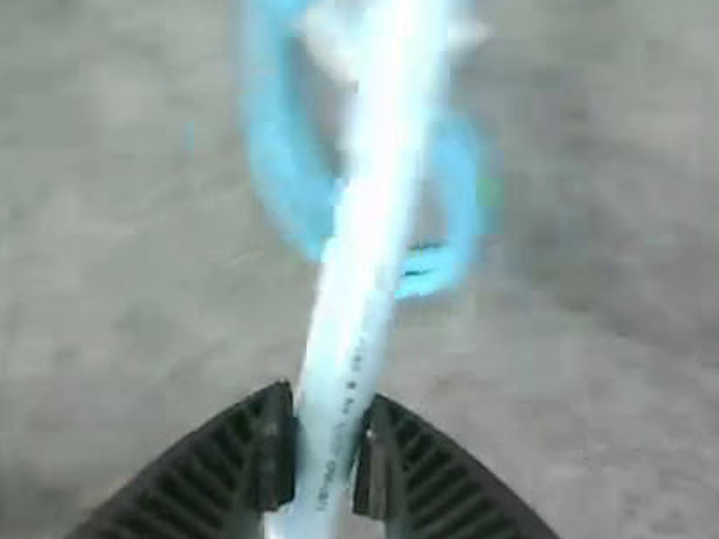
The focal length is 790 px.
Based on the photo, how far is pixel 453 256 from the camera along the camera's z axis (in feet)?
0.645

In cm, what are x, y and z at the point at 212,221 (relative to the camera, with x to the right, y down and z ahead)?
(-3.6, -1.2, 19.6)

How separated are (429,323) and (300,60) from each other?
0.072 meters

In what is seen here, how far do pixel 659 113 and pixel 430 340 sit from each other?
0.079 metres

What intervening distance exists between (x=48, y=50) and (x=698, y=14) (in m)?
0.149

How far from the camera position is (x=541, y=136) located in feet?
0.627

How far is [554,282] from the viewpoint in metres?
0.202

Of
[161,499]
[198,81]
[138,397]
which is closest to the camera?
[161,499]

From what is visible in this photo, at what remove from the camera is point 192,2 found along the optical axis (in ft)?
0.594

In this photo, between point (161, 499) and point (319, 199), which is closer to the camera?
point (161, 499)

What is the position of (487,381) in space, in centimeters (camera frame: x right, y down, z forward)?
(3.4, 3.0, 21.0)

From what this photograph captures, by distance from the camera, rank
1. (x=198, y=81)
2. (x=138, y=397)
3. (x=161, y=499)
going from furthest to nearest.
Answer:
(x=138, y=397), (x=198, y=81), (x=161, y=499)

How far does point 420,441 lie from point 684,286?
0.378ft

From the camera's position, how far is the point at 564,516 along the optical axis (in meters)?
0.222

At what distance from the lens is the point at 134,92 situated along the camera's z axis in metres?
0.187

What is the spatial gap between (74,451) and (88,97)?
0.095m

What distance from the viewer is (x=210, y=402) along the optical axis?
21.2 centimetres

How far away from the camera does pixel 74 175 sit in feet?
0.632

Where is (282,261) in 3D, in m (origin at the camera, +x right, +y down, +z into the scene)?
(-0.019, -0.002, 0.200)

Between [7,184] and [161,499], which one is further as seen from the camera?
[7,184]

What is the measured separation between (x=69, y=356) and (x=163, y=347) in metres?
0.024

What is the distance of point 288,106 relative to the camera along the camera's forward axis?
0.188m
